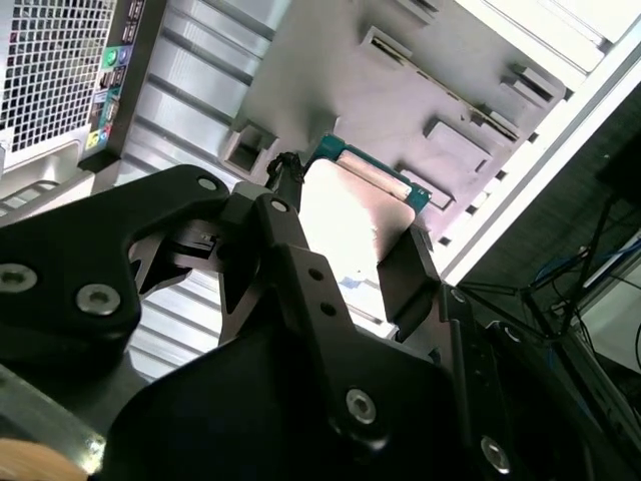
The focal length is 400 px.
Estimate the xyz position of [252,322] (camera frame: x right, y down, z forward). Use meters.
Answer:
(-0.016, 0.021, 0.096)

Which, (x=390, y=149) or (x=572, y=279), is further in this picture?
(x=572, y=279)

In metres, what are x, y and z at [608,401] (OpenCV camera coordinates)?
(0.711, 0.403, 0.963)

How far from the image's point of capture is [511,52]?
0.30 m

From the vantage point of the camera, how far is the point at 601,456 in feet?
0.27

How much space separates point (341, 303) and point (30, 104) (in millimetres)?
243

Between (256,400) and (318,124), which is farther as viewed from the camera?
(318,124)

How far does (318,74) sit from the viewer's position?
318 mm

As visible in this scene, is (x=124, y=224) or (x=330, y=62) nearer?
(x=124, y=224)

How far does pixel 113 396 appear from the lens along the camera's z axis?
0.205 feet

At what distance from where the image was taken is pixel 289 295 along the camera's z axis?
82mm

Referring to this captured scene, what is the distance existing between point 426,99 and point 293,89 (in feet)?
0.35

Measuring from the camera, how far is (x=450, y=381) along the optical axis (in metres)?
0.08

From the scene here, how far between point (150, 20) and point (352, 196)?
0.26 m

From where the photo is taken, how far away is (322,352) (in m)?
0.07

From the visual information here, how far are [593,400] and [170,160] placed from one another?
103.9 centimetres

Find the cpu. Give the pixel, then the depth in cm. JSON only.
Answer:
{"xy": [353, 222], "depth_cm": 14.9}

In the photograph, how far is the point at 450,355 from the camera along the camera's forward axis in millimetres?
91
